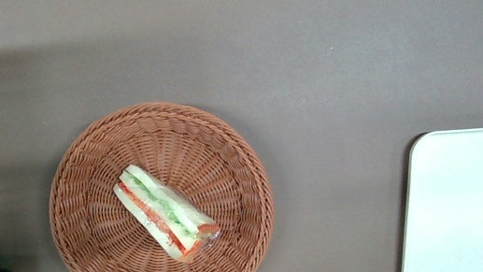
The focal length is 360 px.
Question: Suppose the length of the round reddish-brown basket seen at <81, 214> minus the length of the sandwich seen at <166, 212> came out above zero. Must something have gone wrong?
Answer: No.

Question: If the camera swivels sideways, in which direction, left or right, is the sandwich seen at <166, 212> lost before it is ever centred?
Answer: Right.

Question: At the same distance, could all of the round reddish-brown basket seen at <81, 214> be captured in a frame sized to just contain the sandwich seen at <166, 212>?
Answer: No.

Question: Someone sharing the camera's viewpoint is told to glance toward the round reddish-brown basket seen at <81, 214>. With 12 o'clock straight ahead, should they glance nearer 9 o'clock or 3 o'clock?
Answer: 9 o'clock.

